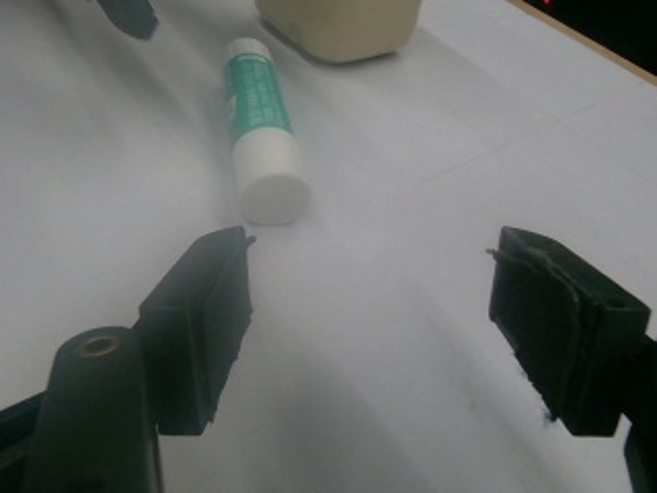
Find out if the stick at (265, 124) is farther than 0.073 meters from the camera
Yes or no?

Yes

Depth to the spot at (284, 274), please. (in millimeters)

It's about 151 millimeters away.

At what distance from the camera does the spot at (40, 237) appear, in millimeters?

Around 141 millimeters.

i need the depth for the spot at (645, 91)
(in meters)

Roughly 0.338 meters.

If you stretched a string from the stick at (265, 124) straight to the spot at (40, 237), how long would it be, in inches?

3.2 inches

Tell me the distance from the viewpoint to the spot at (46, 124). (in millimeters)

Roughly 175 millimeters.

